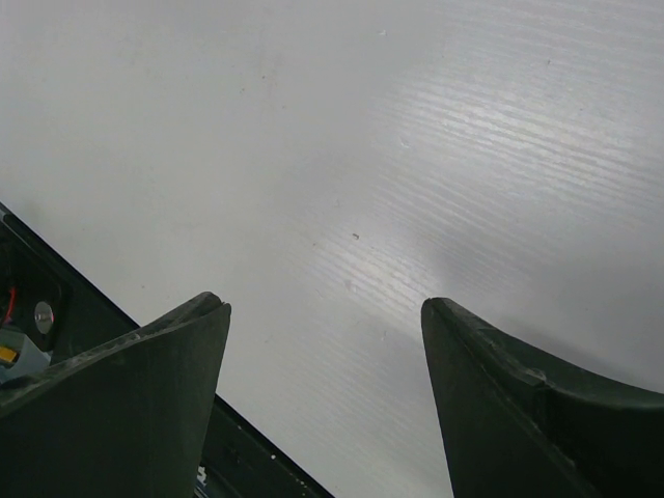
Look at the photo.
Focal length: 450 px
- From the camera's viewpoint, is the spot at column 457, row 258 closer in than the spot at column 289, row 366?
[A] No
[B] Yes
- [B]
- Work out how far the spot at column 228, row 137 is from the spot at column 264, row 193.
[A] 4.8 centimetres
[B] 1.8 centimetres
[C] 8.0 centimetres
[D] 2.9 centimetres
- [A]
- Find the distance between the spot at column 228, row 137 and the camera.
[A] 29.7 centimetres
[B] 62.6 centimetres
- [A]
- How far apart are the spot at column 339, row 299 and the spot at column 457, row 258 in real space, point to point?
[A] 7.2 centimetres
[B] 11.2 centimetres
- [A]
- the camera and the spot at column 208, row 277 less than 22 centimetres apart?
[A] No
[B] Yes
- [A]
